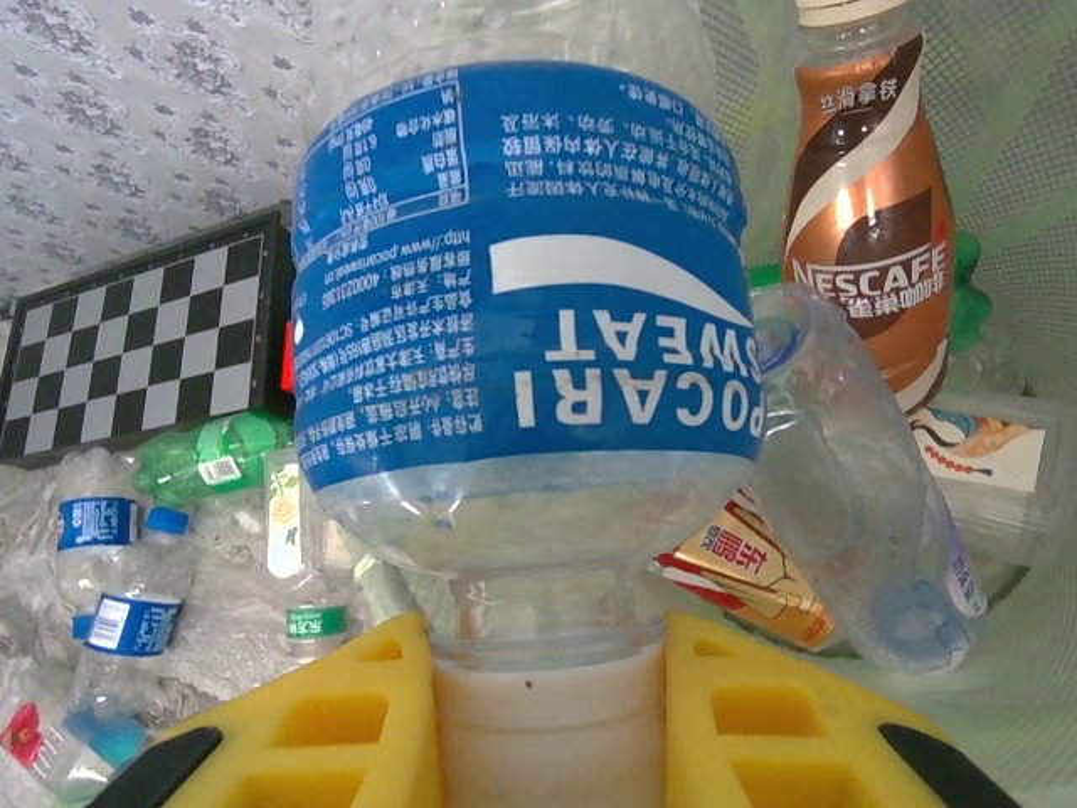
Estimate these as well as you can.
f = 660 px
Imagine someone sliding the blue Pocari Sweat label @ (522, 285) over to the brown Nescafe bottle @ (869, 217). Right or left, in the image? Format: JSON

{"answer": "right"}

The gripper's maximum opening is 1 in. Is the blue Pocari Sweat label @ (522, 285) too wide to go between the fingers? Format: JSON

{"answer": true}

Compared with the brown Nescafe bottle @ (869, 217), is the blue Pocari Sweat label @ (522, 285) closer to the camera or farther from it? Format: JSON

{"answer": "closer"}

